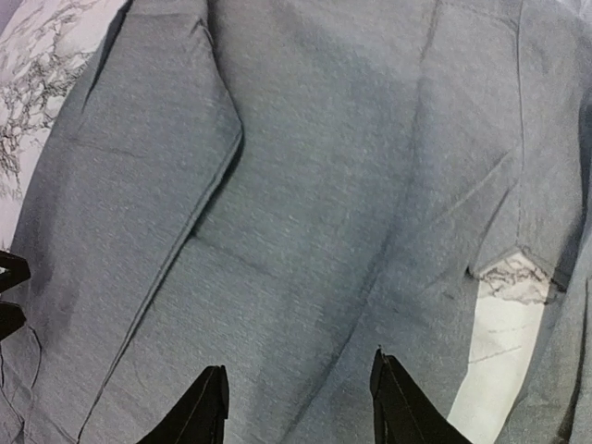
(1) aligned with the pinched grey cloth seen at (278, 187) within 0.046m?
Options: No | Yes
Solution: Yes
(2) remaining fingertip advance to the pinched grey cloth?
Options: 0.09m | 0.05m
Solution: 0.09m
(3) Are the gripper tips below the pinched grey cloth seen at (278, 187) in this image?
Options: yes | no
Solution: yes
